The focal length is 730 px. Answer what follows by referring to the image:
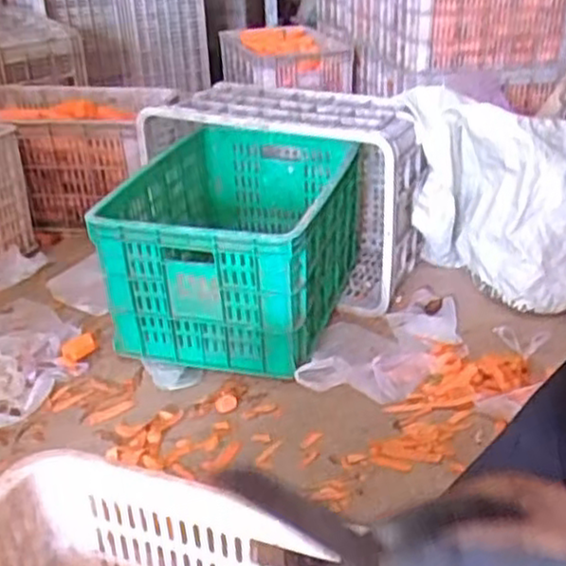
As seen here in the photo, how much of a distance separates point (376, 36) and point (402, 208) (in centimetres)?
102.6

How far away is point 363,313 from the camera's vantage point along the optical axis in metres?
1.37

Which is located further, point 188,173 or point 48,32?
point 48,32

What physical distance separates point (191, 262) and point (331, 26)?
5.661 feet

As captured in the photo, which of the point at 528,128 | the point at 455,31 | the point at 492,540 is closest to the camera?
the point at 492,540

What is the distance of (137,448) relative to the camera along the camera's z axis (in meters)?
1.03

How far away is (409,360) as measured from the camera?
1194 millimetres

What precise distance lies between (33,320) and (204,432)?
1.629 feet

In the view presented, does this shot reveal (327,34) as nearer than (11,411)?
No

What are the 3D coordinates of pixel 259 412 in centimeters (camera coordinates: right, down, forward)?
(-3.6, 19.8, 110.7)

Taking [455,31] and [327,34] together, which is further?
[327,34]

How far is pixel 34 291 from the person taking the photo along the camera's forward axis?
1488 mm

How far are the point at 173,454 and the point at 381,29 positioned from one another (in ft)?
5.10

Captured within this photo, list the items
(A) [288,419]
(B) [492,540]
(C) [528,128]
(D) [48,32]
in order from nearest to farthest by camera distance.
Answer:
(B) [492,540], (A) [288,419], (C) [528,128], (D) [48,32]

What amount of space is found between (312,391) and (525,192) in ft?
1.76

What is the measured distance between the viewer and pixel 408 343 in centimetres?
124.1

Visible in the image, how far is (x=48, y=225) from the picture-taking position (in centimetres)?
175.0

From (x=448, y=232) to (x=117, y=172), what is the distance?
0.78m

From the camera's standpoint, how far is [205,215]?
5.036 ft

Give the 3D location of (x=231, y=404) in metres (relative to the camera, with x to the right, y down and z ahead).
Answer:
(-0.079, 0.188, 1.124)

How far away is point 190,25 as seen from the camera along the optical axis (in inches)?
104.15

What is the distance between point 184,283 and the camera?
3.778 feet

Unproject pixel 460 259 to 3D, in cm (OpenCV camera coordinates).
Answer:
(36.2, -4.8, 147.5)
